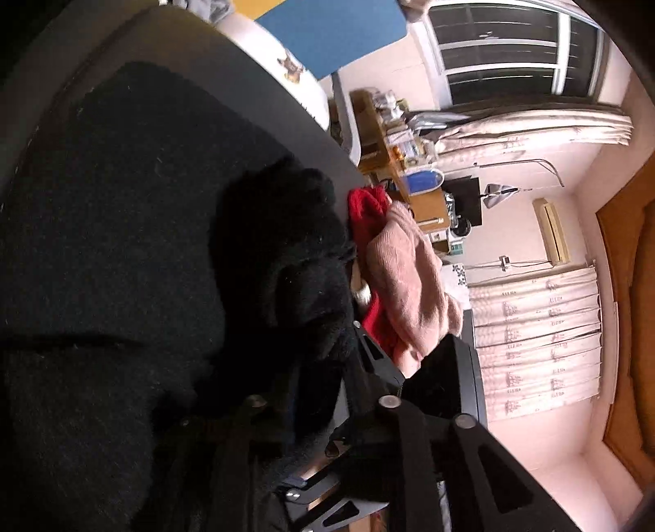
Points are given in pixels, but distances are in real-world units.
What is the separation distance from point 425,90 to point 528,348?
2.784m

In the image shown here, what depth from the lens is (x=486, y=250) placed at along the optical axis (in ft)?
8.180

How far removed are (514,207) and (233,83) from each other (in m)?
3.219

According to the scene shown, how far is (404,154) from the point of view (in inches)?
49.15

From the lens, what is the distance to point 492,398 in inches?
87.55

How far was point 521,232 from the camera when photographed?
88.41 inches

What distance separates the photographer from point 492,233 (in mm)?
2436

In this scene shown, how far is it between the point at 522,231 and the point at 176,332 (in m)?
3.306

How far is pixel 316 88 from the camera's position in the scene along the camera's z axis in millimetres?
632

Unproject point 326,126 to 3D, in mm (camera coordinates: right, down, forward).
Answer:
(15, -495, 681)

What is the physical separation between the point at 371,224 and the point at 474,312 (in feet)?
8.612

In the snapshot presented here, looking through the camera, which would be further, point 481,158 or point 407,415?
point 481,158

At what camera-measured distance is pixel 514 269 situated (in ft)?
7.592

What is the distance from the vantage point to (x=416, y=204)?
6.643ft

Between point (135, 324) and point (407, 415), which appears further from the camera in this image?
point (135, 324)

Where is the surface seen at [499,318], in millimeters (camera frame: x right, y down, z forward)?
(2012, 390, 2340)

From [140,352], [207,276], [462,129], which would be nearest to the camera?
[140,352]

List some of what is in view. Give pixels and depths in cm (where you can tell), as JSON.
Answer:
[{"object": "black fuzzy garment", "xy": [122, 229]}, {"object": "red garment", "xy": [364, 208], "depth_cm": 51.7}, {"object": "pink sweater", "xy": [405, 278], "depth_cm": 41.9}, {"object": "cluttered wooden shelf", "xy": [393, 134], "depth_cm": 111.4}, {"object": "dark round table", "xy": [229, 70]}]
